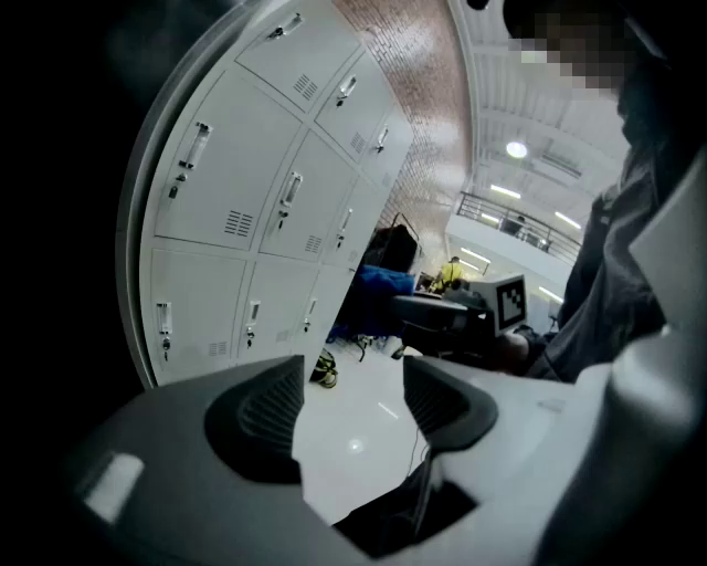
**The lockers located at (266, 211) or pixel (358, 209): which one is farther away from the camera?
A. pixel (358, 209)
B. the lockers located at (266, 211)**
A.

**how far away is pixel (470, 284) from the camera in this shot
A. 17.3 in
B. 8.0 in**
B.

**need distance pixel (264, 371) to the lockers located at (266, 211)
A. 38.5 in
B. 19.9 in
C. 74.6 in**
B.

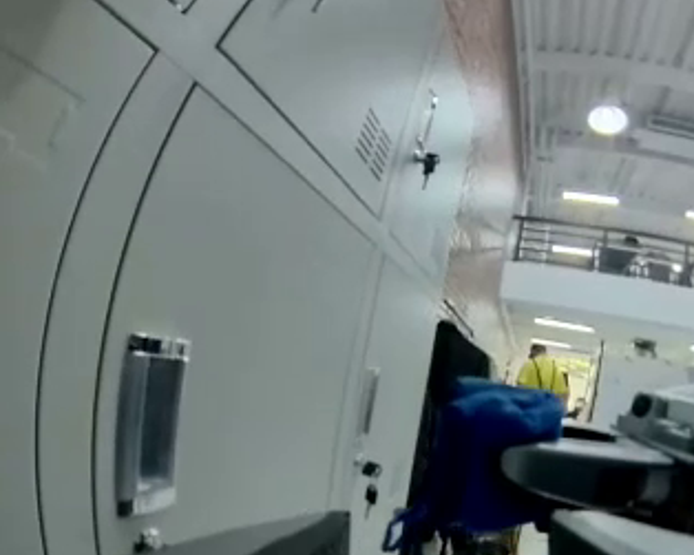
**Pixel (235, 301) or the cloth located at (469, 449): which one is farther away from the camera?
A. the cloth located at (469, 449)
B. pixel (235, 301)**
B.

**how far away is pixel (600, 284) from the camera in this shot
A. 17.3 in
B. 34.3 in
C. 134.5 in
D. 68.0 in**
C.

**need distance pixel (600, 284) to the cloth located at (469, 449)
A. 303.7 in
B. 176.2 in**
B.

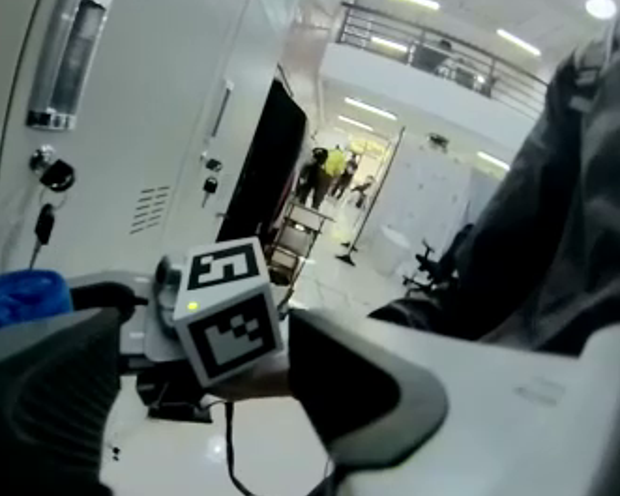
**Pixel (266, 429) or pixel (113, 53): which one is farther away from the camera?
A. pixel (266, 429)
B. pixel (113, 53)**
A.

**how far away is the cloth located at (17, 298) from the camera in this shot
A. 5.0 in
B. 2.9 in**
A.

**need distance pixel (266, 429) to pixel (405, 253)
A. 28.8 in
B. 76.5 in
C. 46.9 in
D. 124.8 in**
D.

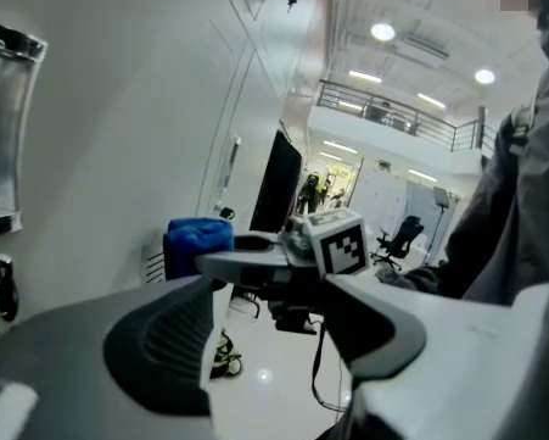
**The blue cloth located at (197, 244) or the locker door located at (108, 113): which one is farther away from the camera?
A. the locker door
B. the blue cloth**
B.

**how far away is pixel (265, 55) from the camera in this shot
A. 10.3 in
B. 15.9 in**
A.

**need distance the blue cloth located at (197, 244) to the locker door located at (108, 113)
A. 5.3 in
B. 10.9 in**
A.

